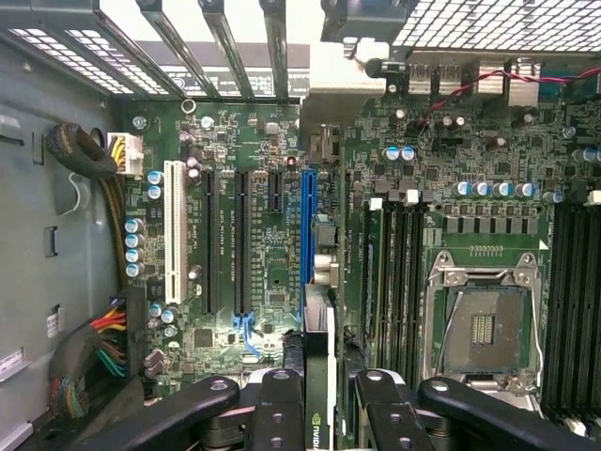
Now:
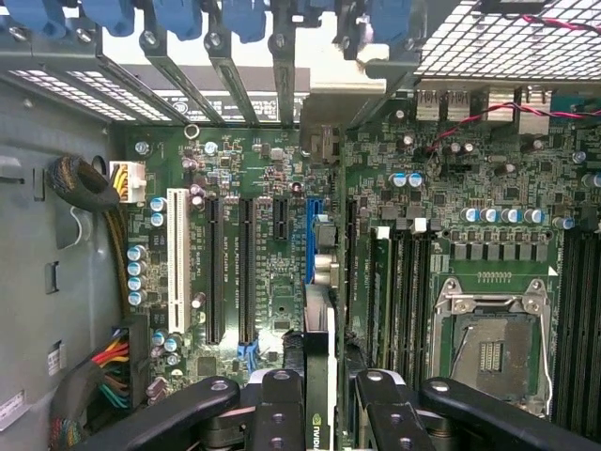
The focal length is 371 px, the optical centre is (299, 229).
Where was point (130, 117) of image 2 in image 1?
[127, 90]
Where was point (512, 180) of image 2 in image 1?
[503, 155]
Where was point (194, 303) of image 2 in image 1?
[191, 275]
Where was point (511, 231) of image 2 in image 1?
[502, 205]
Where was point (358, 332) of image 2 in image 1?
[352, 306]
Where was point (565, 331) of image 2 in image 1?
[556, 303]
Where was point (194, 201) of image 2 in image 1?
[191, 174]
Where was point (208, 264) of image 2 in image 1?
[204, 236]
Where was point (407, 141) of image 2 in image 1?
[399, 114]
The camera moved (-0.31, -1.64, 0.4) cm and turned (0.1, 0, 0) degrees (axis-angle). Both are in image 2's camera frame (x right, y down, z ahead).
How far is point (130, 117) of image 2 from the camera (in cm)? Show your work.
Match in image 1: (127, 90)
Lens distortion: small
Without the rotation = (127, 90) rotated by (-0.1, 0, 0) degrees = (127, 91)
Disparity in y = 91 - 117 = -26 px
Pixels from centre = 91 - 229 = -138 px
Depth = (focal length * move down - pixels from centre * move ahead) / disparity = (371 * (-1.64) - (-138) * 0.4) / (-26) = (-608.44 - (-55.2)) / (-26) = -553.24 / (-26) = 21.3 cm
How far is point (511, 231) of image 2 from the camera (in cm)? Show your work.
Match in image 1: (502, 205)
Lens distortion: small
Without the rotation = (502, 205) rotated by (-0.1, 0, 0) degrees = (502, 206)
Disparity in y = 206 - 231 = -25 px
Pixels from centre = 206 - 229 = -23 px
Depth = (focal length * move down - pixels from centre * move ahead) / disparity = (371 * (-1.64) - (-23) * 0.4) / (-25) = (-608.44 - (-9.2)) / (-25) = -599.24 / (-25) = 24.0 cm
